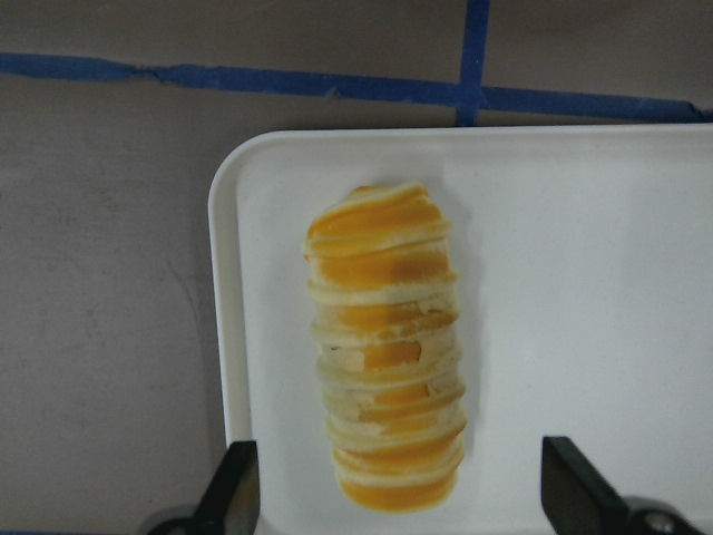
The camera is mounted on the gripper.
How far back from the lens is the surface at [120, 79] (centimetres)?
22.6

Need the farther of the surface at [396, 451] and the surface at [501, 352] from the camera.
surface at [501, 352]

Estimate the distance that separates the surface at [396, 451] and the surface at [501, 352]. I need it in centimetres.
7.6

Which has the larger depth value, the surface at [125, 51] or the surface at [672, 381]?
surface at [672, 381]

Tell me how far into the scene the surface at [27, 396] sits, measured from the camera. I need it in centimetres.
25.6

Less than 9.2 cm between the lens and the surface at [136, 89]?
No

